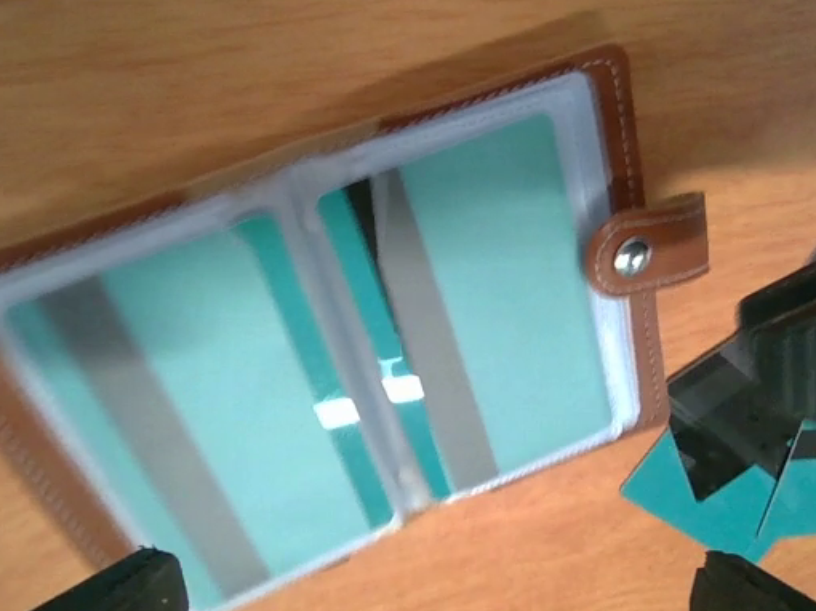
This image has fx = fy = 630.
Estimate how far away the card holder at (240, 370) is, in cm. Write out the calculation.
Actual size ≈ 17.0 cm
Opposite edges: (13, 462), (704, 227)
Apparent size = √((704 − 13)² + (462 − 227)²) = 730 px
Distance = focal length × actual size ÷ apparent size = 630 × 17.0 ÷ 730 = 14.7 cm
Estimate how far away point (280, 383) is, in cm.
13.8
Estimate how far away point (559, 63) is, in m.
0.14
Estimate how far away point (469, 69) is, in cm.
13.8
